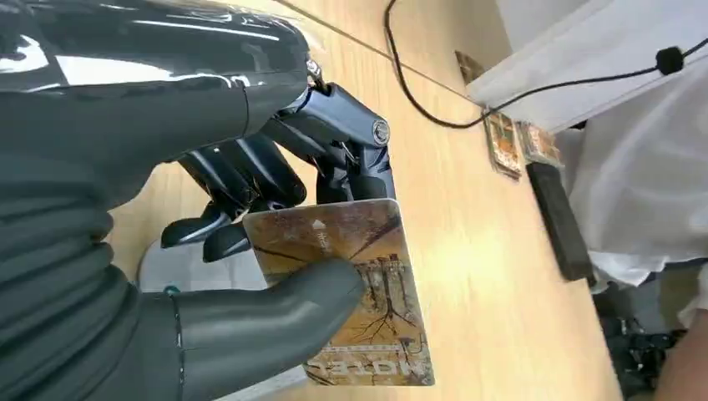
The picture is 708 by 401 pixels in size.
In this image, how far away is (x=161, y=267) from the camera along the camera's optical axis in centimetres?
17.0

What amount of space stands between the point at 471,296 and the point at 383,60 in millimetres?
255

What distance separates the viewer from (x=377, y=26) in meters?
0.391

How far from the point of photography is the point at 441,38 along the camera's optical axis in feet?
1.564

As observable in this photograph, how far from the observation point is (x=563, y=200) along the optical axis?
54.0cm

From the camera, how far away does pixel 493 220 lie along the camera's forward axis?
16.26 inches

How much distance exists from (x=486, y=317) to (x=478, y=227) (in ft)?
0.310

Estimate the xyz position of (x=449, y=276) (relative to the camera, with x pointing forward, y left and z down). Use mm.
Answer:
(333, -84, 68)

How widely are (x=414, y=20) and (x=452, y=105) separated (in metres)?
0.120

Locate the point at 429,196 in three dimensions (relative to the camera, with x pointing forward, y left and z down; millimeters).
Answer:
(352, -69, -6)

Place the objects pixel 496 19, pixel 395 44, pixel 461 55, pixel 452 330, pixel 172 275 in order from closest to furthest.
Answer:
pixel 172 275, pixel 452 330, pixel 395 44, pixel 461 55, pixel 496 19

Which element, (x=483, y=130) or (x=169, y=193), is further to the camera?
(x=483, y=130)

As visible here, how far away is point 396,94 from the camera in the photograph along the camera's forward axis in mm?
372

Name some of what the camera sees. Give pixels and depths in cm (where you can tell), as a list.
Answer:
- grey sensor [179, 263]: 17.4 cm
- card [389, 311]
- wooden counter [493, 276]: 37.8 cm

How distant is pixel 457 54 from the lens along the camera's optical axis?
0.490m

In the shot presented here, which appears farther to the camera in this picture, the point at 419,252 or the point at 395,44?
the point at 395,44

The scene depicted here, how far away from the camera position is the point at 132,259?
0.559 ft

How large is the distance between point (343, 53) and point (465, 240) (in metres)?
0.221
